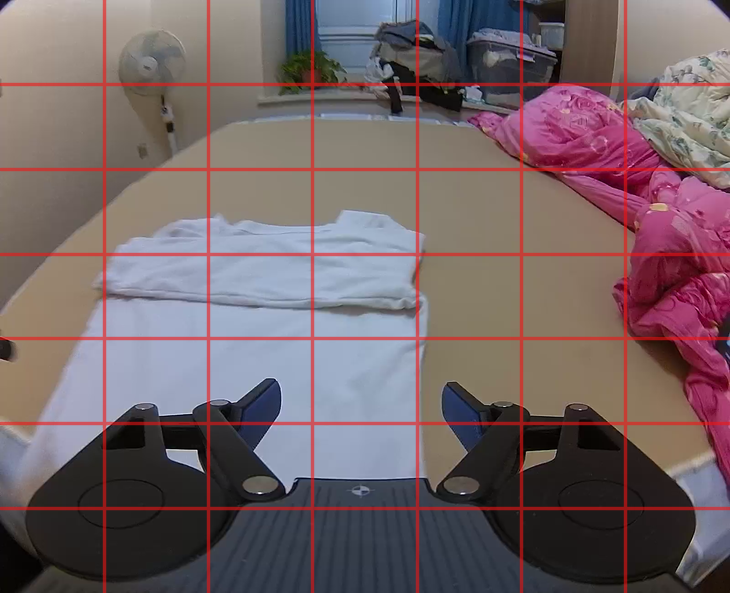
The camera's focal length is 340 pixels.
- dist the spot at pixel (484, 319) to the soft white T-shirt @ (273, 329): 10.2 inches
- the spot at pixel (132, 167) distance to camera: 67.1 inches
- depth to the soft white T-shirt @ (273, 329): 15.0 inches
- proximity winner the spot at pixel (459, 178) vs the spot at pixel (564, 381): the spot at pixel (564, 381)
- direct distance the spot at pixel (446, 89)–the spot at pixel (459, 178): 63.5 inches
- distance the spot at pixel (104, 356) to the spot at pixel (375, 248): 16.3 inches
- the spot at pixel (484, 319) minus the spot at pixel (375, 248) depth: -3.7 inches
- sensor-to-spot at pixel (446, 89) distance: 75.5 inches
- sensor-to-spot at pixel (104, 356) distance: 13.3 inches
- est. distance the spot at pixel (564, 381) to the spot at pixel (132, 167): 94.5 inches
